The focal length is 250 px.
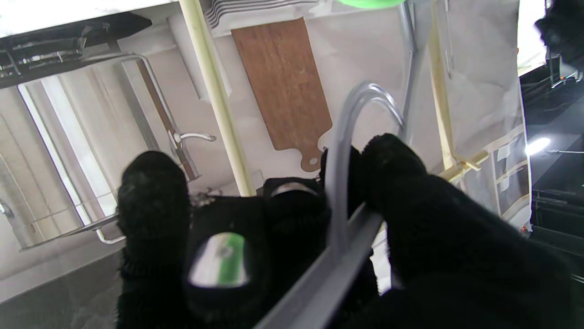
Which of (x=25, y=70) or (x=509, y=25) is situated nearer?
(x=25, y=70)

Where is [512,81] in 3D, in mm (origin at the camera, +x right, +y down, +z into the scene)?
(867, -330, 938)

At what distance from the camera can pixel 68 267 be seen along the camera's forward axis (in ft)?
1.26

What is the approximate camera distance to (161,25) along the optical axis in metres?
0.41

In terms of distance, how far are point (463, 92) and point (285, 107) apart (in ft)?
2.35

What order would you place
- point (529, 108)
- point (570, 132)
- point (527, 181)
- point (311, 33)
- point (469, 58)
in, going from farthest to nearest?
point (529, 108), point (570, 132), point (527, 181), point (469, 58), point (311, 33)

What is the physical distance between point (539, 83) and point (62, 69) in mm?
5841

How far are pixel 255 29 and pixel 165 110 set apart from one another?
0.23 m

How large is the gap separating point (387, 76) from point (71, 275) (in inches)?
30.13

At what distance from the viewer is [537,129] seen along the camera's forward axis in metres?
3.84

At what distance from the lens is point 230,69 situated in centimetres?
46.2

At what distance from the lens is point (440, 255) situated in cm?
5.9

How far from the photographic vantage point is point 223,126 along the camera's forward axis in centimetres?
22.5

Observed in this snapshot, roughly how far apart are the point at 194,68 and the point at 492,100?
1061 millimetres

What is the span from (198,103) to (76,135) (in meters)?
0.19

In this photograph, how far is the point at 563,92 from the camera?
3.63 m

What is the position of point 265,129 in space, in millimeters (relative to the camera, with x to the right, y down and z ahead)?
(-38, -77, 492)

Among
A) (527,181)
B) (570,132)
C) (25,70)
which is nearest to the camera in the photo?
(25,70)

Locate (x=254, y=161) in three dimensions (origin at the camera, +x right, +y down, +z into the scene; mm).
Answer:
(-58, -13, 483)

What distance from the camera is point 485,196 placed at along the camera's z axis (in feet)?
3.13

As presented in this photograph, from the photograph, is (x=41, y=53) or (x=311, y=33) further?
(x=311, y=33)

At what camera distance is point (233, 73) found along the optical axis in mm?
465

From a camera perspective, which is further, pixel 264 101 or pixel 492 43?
pixel 492 43
